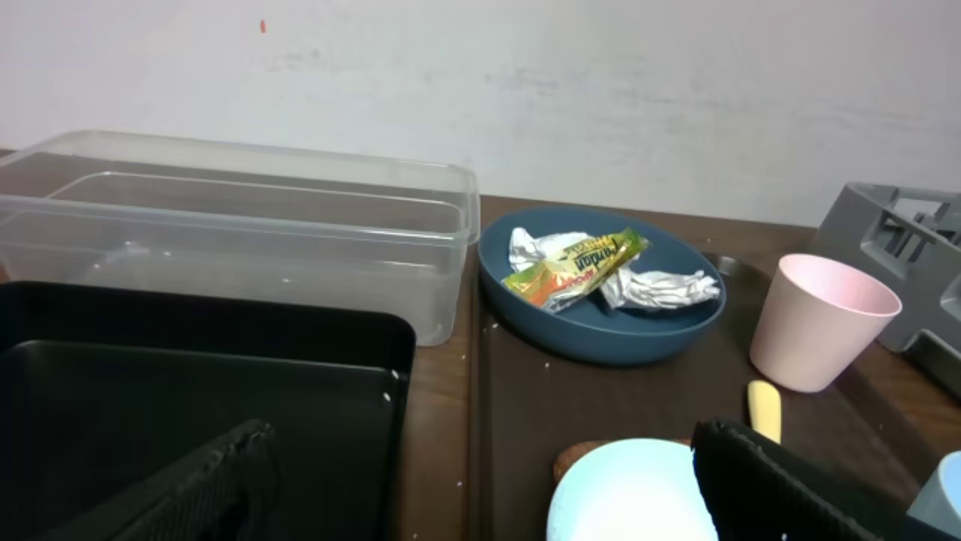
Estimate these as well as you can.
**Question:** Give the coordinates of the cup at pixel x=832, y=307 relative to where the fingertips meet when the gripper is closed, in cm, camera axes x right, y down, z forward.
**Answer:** (22.8, -1.0, 22.0)

